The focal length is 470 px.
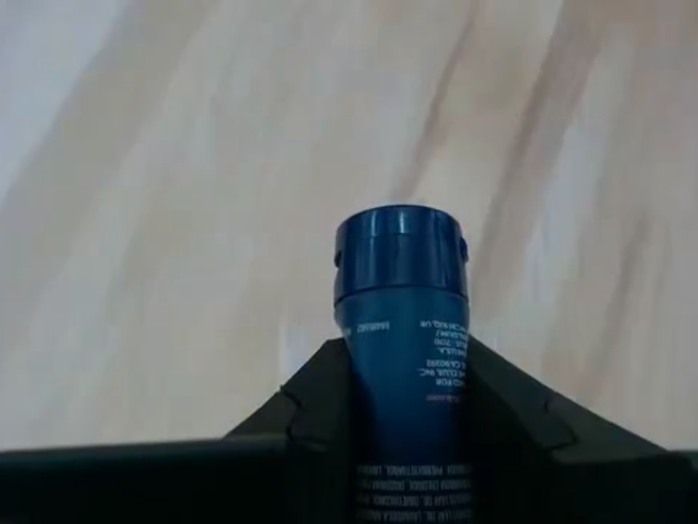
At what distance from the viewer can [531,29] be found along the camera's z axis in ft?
0.86

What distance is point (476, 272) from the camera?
0.23 m

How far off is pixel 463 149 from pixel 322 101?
0.08 m

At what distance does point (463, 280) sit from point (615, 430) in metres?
0.04

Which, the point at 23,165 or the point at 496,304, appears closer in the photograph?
the point at 496,304

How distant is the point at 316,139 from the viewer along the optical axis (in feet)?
0.81

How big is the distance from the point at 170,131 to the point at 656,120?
0.26 metres

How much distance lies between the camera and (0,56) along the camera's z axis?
26.9 centimetres

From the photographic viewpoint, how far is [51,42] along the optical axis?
0.887 ft

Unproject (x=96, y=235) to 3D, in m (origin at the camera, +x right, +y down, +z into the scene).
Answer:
(-0.126, -0.013, 0.237)

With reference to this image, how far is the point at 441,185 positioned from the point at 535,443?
0.19 metres

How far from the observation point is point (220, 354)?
218mm

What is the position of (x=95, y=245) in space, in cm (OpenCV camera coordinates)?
(-12.6, -0.8, 23.5)

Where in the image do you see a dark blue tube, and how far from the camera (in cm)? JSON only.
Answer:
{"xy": [402, 350], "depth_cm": 8.3}

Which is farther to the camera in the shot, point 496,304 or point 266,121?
point 266,121

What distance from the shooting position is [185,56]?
265mm

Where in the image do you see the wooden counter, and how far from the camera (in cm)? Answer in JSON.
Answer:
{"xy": [108, 219], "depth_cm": 23.9}

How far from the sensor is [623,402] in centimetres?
20.6

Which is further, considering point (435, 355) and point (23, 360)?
point (23, 360)
